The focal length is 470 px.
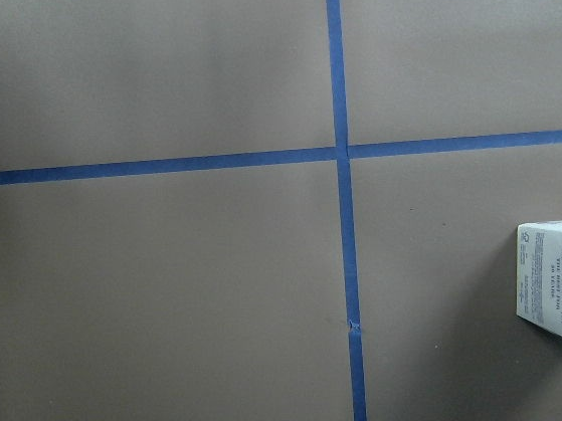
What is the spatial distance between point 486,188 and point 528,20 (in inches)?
5.02

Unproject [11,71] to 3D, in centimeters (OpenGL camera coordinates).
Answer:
(-19.8, 10.2, -34.3)

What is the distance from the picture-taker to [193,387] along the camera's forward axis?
0.357 m

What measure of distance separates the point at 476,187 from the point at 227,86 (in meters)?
0.200

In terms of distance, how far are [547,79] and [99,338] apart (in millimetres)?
389

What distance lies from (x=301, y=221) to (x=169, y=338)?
0.439ft

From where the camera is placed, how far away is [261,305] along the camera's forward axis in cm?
35.5

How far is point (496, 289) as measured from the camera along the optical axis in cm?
35.7

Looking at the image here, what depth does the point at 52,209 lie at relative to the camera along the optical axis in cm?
34.9

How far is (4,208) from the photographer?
0.348 m

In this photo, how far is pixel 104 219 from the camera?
0.350 meters

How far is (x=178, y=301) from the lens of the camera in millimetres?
354

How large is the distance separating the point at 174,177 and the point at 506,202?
25.0 centimetres

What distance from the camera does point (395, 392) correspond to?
359 mm

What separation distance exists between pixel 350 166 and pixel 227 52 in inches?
4.85

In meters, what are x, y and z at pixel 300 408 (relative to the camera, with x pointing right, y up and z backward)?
(0.015, -0.153, -0.359)

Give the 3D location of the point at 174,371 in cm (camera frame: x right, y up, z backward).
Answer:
(-8.1, -12.3, -35.6)

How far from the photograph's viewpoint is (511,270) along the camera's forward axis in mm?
356
